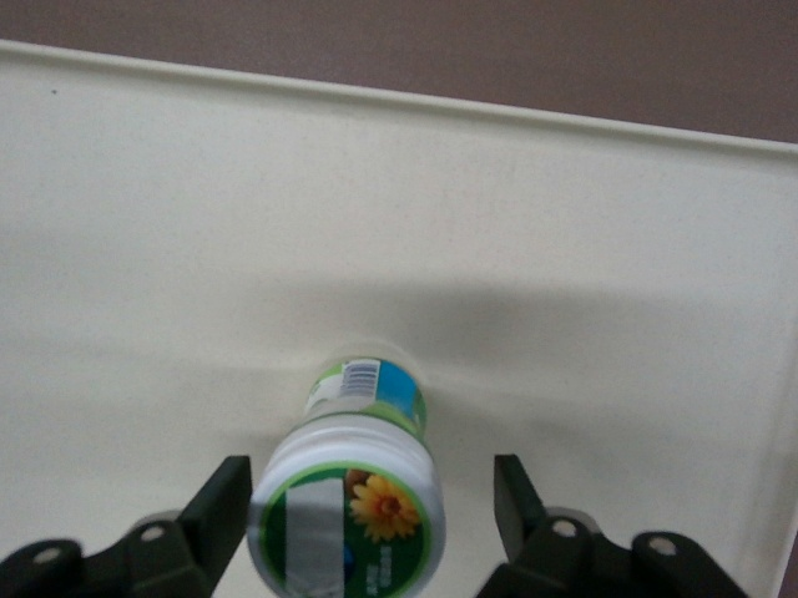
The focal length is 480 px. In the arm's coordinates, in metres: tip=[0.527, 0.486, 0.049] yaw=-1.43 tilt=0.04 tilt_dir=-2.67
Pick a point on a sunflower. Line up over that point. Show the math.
Sunflower: pixel (383, 507)
Spot straight below the gripper: (374, 464)
Offset right in the picture: about 0.004 m
Offset up in the picture: about 0.007 m, ignoring height (the point only appears below the landing spot because of the viewpoint)
Picture right, in the arm's axes = (cos(yaw), sin(yaw)) = (cos(-1.43), sin(-1.43)) = (0.140, -0.990)
Picture up, in the arm's axes = (-sin(yaw), cos(yaw)) = (0.990, 0.140)
Move = offset right * picture right + offset up * picture up = 0.004 * (0.140, -0.990) + 0.007 * (0.990, 0.140) = (0.007, -0.003) m
Target = tip + move = (0.527, 0.486) + (0.007, -0.003) = (0.534, 0.483) m
Distance to move = sqrt(0.007^2 + (-0.003)^2) = 0.008 m
Lined up to begin with (within 0.02 m)? 0.008 < 0.02, so yes
